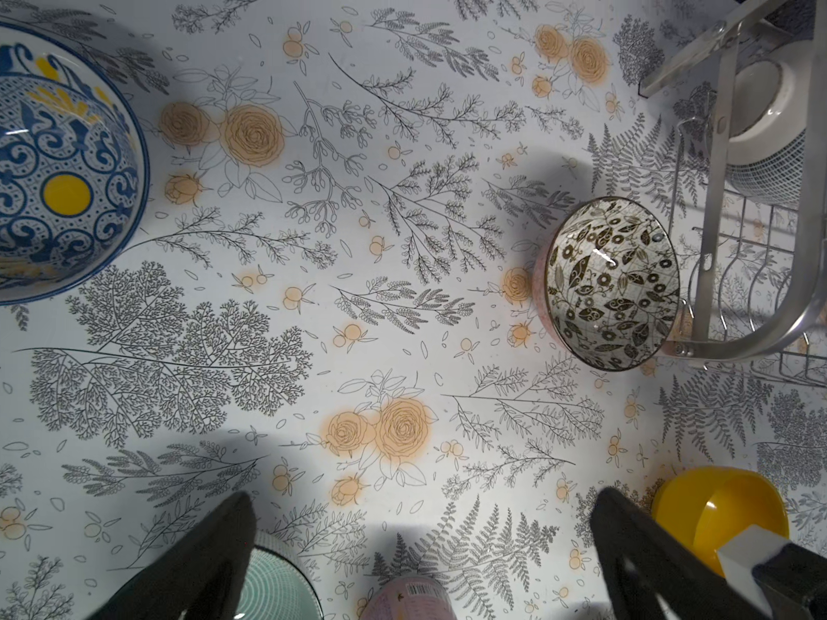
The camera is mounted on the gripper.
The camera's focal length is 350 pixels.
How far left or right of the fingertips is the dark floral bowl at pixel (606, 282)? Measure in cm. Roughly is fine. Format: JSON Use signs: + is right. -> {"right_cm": 16}
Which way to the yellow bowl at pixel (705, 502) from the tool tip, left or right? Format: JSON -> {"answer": "right"}
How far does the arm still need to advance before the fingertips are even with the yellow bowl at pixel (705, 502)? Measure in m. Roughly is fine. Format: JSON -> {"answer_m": 0.12}
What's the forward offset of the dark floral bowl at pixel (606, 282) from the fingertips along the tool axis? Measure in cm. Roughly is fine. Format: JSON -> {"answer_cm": 21}
